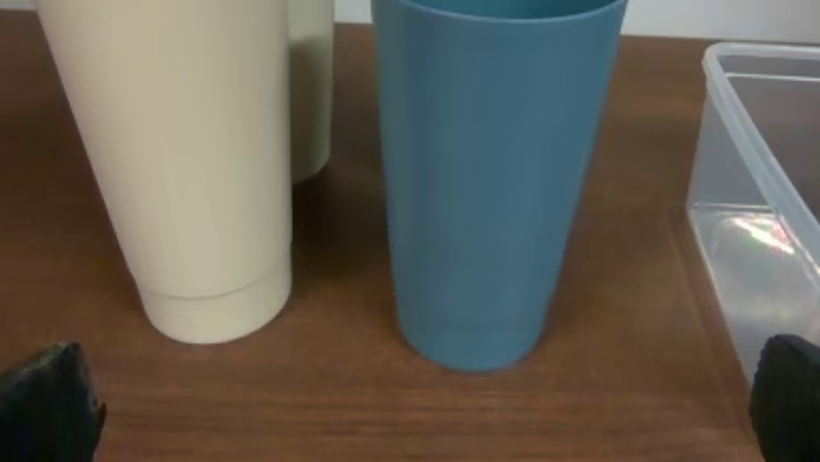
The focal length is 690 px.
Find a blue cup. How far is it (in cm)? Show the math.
Location: (479, 206)
Endpoints: (384, 158), (591, 144)
Apparent size = √((591 - 384)² + (158 - 144)²) = 207 px
Physical size ≈ 7.4 cm
Depth = focal length × physical size / apparent size = 690 × 7.4 / 207 = 24.7 cm
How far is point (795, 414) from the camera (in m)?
0.085
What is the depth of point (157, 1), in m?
0.210
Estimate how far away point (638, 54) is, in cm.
58.6
